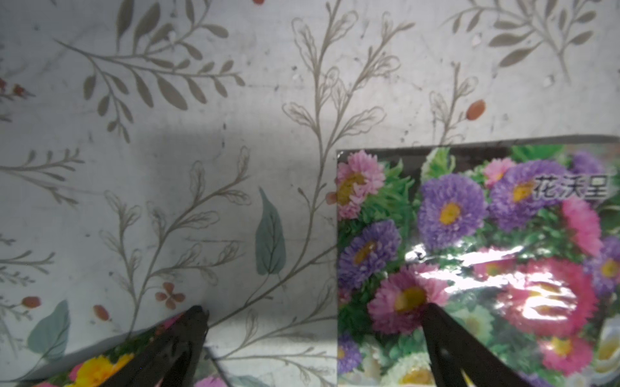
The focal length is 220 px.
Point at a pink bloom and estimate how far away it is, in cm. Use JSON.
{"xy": [410, 288], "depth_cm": 9.5}
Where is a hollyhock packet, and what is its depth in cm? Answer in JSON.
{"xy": [483, 231], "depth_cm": 9.0}
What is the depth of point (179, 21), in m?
0.078
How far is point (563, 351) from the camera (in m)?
0.098
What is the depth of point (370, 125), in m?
0.084
